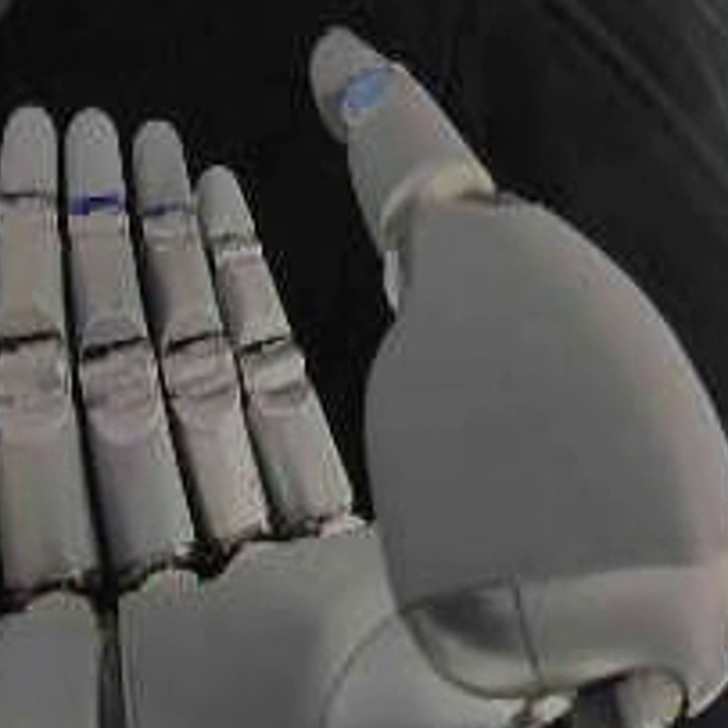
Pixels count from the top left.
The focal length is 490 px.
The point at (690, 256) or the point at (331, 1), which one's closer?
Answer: The point at (331, 1).
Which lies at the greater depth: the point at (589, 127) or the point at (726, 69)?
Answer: The point at (726, 69).
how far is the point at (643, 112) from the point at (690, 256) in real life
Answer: 11.7in.
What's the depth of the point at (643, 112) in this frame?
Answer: 37.3in.
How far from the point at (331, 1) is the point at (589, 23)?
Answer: 25.3in.
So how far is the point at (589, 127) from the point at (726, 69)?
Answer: 34.5in.
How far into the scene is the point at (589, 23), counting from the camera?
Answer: 35.5in.
